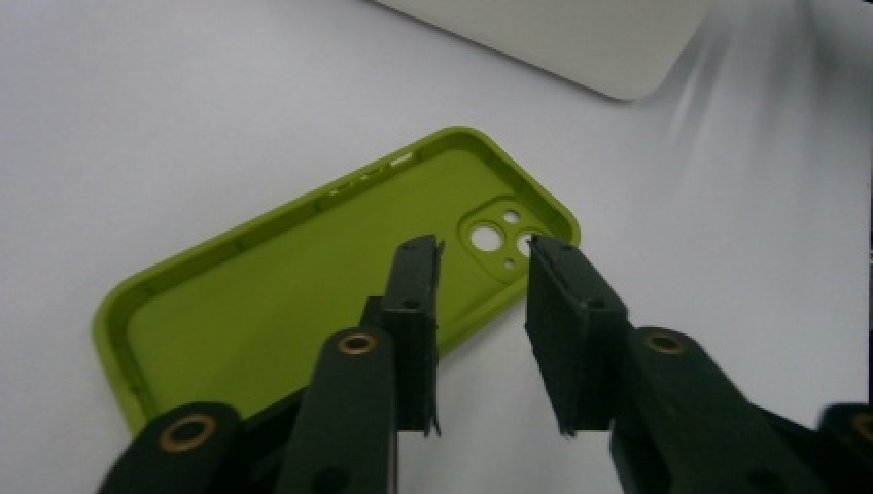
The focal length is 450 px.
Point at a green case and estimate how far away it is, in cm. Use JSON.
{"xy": [213, 324], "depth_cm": 14.5}
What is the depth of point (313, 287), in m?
0.156
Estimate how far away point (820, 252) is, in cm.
18.6
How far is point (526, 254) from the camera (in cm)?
17.2
